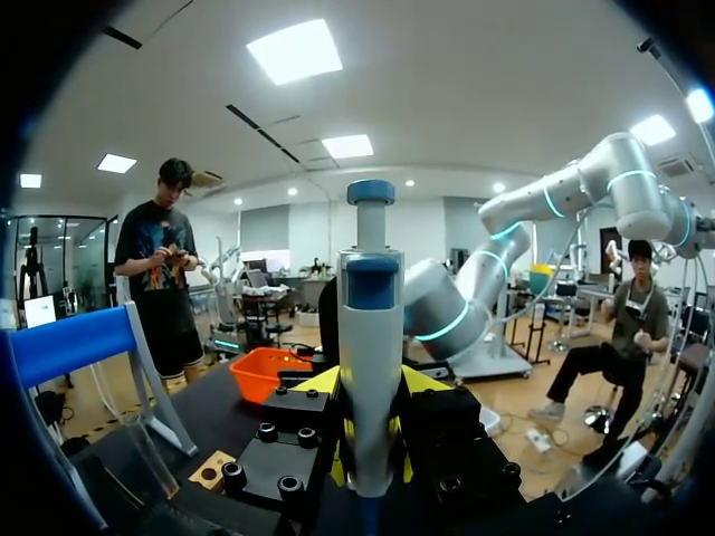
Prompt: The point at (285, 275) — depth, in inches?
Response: 208.3

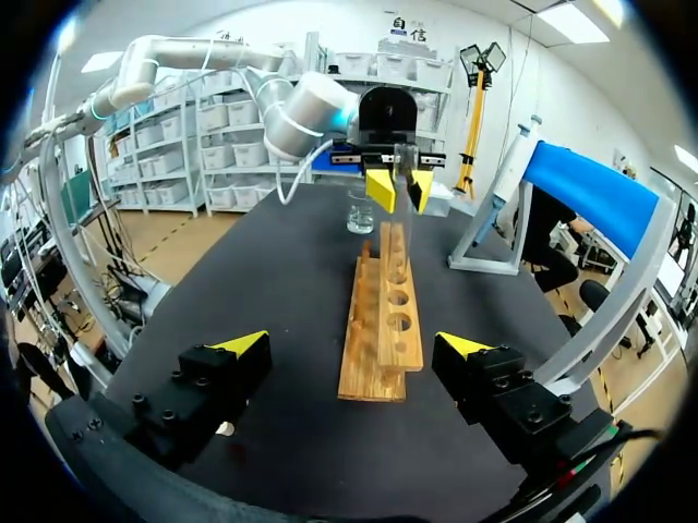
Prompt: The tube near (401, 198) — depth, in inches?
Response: 7.3

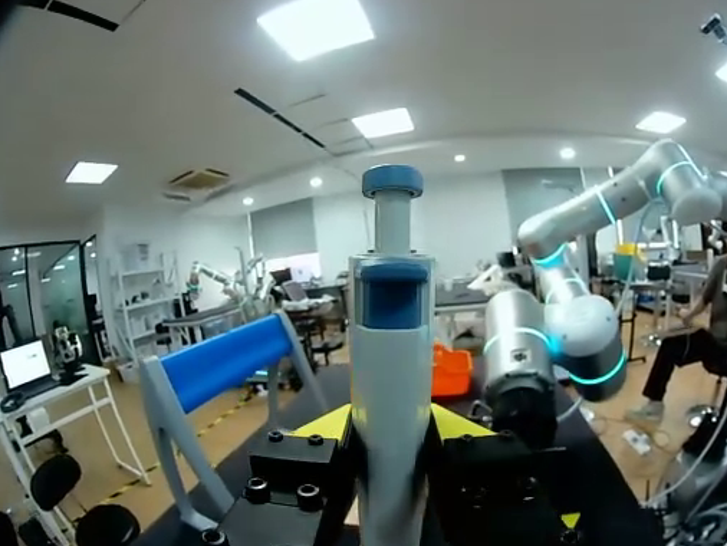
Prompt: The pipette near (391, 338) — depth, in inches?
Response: 3.3

